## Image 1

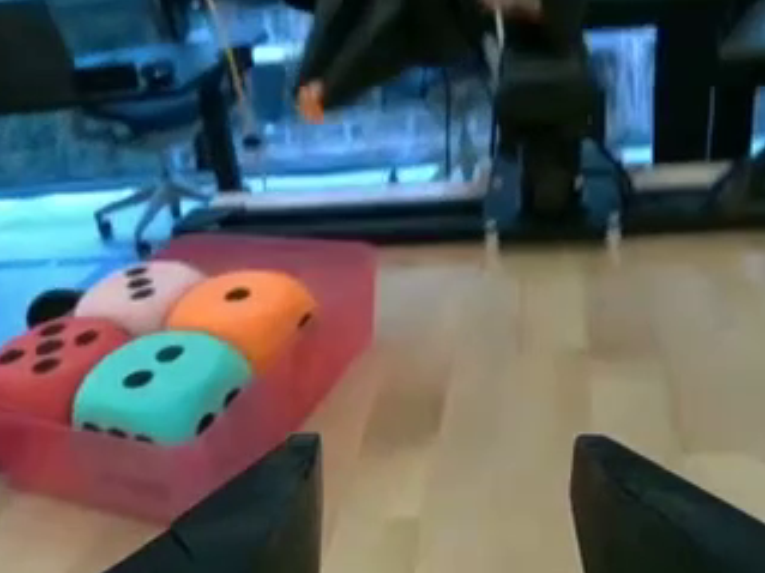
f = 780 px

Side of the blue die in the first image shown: left.
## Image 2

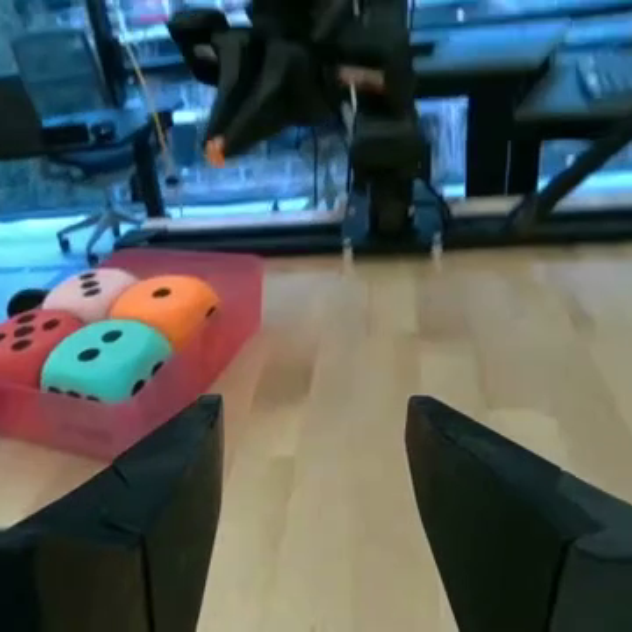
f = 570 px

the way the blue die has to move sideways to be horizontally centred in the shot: right.
